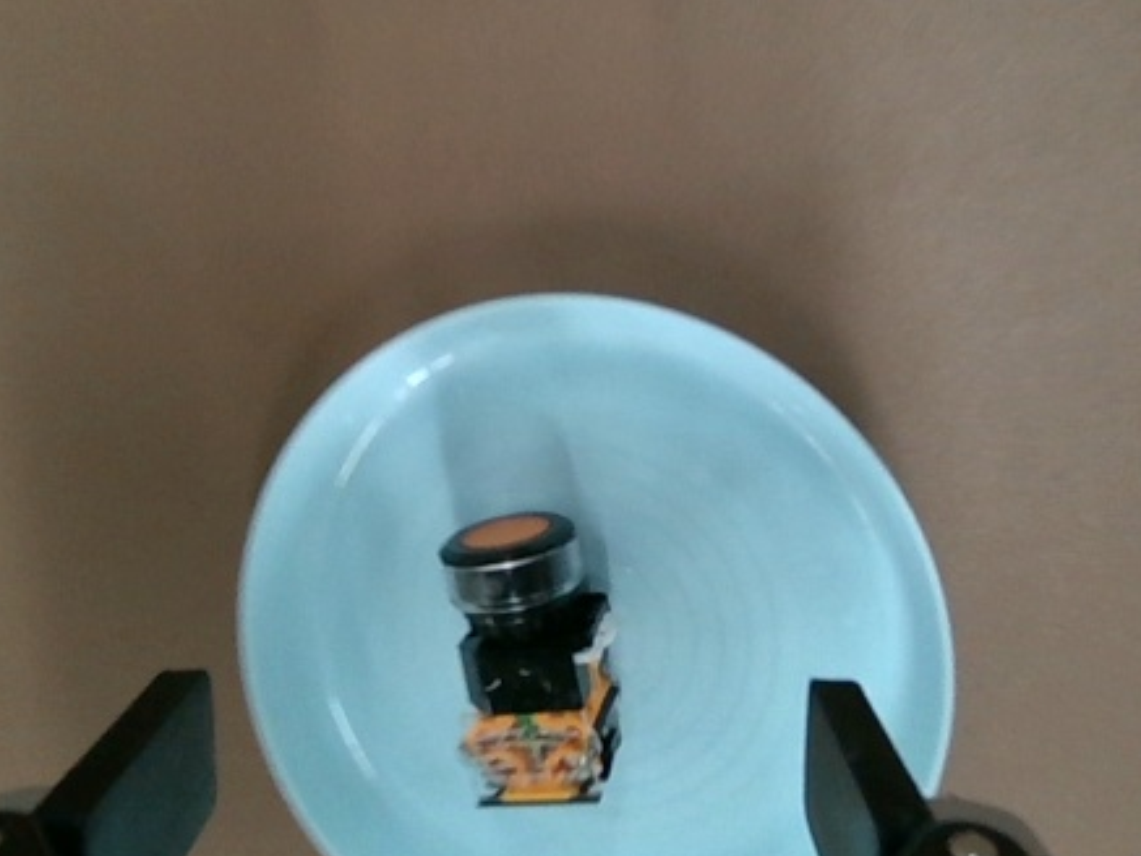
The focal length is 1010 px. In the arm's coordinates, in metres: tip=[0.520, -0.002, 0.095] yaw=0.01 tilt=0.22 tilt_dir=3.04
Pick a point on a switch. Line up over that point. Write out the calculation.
Switch: at (523, 661)
Going straight down, the gripper lands at: (625, 531)
Error right in the picture ≈ -0.018 m
Error up in the picture ≈ -0.023 m
Picture right, in the arm's axes = (cos(yaw), sin(yaw)) = (cos(0.01), sin(0.01)) = (1.000, 0.010)
Picture up, in the arm's axes = (-sin(yaw), cos(yaw)) = (-0.010, 1.000)
Move = error right × picture right + error up × picture up = -0.018 × (1.000, 0.010) + (-0.023) × (-0.010, 1.000) = (-0.018, -0.023) m
Target = tip + move = (0.520, -0.002) + (-0.018, -0.023) = (0.502, -0.025) m
Length of the move = √((-0.018)² + (-0.023)²) = 0.029 m
Already lined up (within 0.02 m)? 0.029 ≥ 0.02, so no
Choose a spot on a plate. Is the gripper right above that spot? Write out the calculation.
Plate: at (779, 518)
Going straight down, the gripper lands at: (625, 531)
Error right in the picture ≈ 0.039 m
Error up in the picture ≈ 0.006 m
Picture right, in the arm's axes = (cos(yaw), sin(yaw)) = (cos(0.01), sin(0.01)) = (1.000, 0.010)
Picture up, in the arm's axes = (-sin(yaw), cos(yaw)) = (-0.010, 1.000)
Move = error right × picture right + error up × picture up = 0.039 × (1.000, 0.010) + 0.006 × (-0.010, 1.000) = (0.039, 0.006) m
Target = tip + move = (0.520, -0.002) + (0.039, 0.006) = (0.559, 0.004) m
Length of the move = √(0.039² + 0.006²) = 0.039 m
Lined up (within 0.02 m)? 0.039 ≥ 0.02, so no
